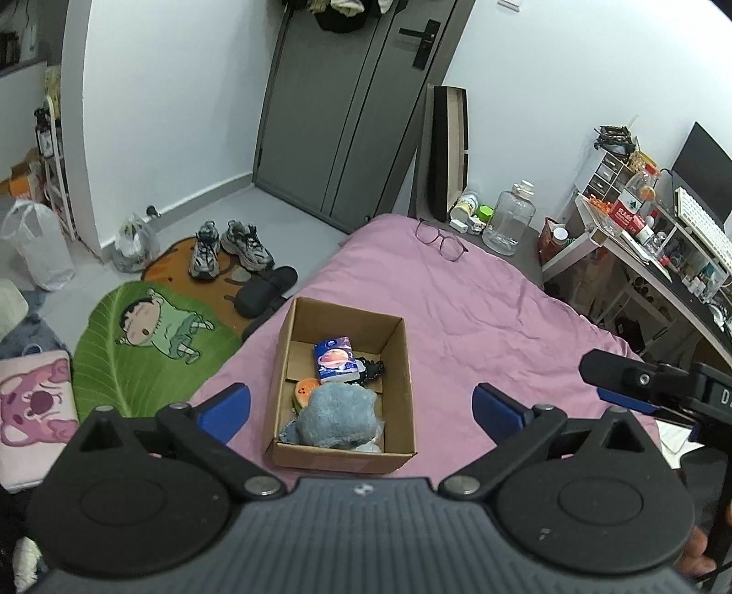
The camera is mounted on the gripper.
Measured point to point, the pink bed at 485,329 and point 559,71 are 0.99 meters apart.
Seen from the camera, the open cardboard box at 398,361 lies at a depth of 0.46 meters.
Seen from the camera, the pink bed at 485,329 lies at a depth of 0.65 meters.
Between the green cartoon mat at 147,347 and point 292,454, the one closer to the camera is point 292,454.
